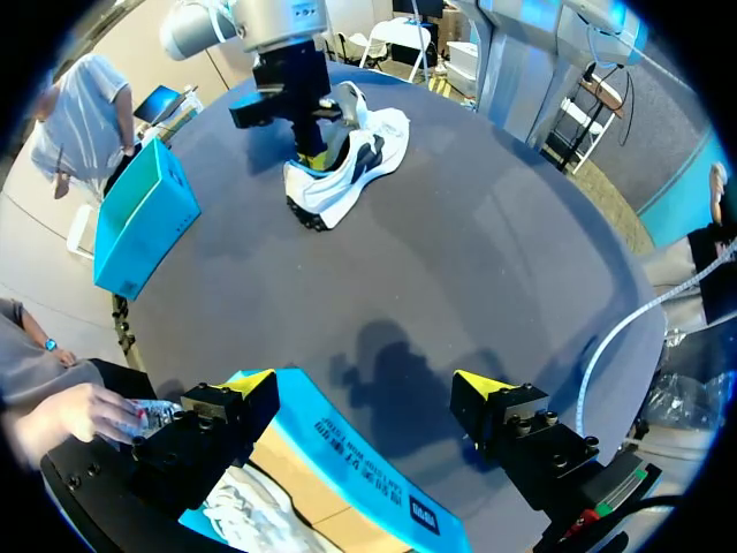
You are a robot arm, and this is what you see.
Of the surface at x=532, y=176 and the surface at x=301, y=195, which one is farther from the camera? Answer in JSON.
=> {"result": "surface at x=532, y=176"}
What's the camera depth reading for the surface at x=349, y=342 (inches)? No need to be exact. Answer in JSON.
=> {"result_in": 13}
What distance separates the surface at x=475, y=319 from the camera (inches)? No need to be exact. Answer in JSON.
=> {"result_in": 12}
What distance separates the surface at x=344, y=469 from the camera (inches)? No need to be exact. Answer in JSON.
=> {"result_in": 7}
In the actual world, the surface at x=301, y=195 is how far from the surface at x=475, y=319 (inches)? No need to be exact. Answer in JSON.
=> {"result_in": 12}
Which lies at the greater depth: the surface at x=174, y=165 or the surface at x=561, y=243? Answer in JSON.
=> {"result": "surface at x=174, y=165"}
